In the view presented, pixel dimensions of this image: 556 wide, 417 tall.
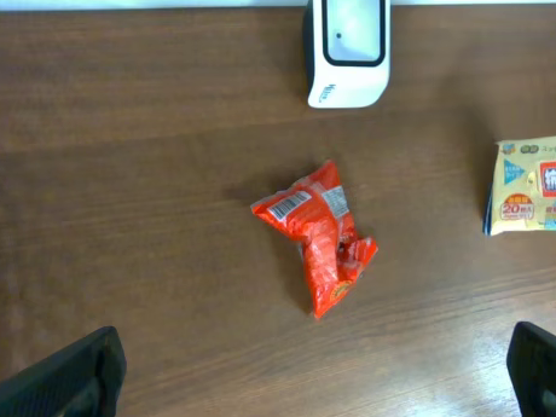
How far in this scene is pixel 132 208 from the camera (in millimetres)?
431

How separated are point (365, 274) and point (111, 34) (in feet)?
1.305

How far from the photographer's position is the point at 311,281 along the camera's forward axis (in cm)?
40.5

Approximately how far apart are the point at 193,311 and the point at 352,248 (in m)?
0.182

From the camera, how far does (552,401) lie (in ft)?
0.241

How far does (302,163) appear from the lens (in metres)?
0.469

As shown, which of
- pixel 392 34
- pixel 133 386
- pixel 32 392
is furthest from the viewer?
pixel 392 34

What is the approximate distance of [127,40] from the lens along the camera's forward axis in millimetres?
458

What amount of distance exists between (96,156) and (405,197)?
1.175 ft

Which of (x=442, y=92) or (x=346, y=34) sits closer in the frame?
(x=346, y=34)

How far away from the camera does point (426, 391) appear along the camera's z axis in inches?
17.74

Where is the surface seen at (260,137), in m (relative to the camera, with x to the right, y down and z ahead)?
(-0.019, -0.084, 0.466)

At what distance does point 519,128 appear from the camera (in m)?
0.531

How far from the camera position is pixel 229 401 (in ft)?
1.364

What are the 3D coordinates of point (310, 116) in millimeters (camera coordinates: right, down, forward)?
(40, -113, 480)

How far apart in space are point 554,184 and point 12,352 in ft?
1.952

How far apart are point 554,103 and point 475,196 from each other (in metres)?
0.215

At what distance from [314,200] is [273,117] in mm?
123

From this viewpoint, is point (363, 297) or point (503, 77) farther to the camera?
point (503, 77)

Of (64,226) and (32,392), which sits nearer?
(32,392)

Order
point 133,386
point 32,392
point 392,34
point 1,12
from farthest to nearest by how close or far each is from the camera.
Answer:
point 392,34, point 1,12, point 133,386, point 32,392

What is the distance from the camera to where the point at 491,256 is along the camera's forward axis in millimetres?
492

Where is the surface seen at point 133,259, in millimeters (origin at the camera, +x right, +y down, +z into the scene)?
(-148, 53, 424)
